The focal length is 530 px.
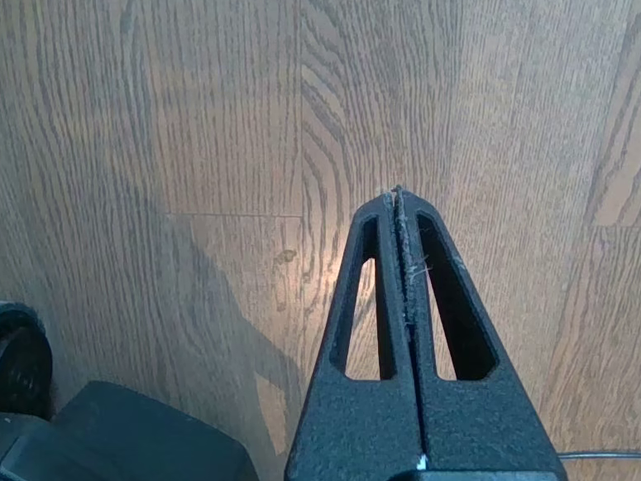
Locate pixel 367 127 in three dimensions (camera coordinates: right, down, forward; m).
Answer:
(0.039, -0.092, 0.434)

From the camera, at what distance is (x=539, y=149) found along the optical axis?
42.9cm

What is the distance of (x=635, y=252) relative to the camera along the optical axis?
46.0 centimetres

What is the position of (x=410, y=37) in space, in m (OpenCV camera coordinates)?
(0.069, -0.155, 0.403)

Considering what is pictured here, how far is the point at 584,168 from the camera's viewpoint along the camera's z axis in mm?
433

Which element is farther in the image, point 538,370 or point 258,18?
point 538,370

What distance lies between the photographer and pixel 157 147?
1.497ft

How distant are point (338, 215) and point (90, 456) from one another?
0.259 m

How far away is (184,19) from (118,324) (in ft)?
0.965

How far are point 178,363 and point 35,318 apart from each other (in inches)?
5.52

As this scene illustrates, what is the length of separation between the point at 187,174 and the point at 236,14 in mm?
138

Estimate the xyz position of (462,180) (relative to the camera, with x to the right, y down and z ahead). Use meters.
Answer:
(0.121, -0.051, 0.445)

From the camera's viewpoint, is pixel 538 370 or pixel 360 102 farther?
pixel 538 370

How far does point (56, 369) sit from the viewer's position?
563mm

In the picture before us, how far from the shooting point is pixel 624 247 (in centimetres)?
45.8

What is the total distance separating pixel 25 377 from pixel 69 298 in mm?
78

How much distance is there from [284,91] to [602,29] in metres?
0.249

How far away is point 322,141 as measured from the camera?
442 millimetres

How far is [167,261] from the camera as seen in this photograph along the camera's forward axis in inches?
19.74

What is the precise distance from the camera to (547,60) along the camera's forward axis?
401 millimetres
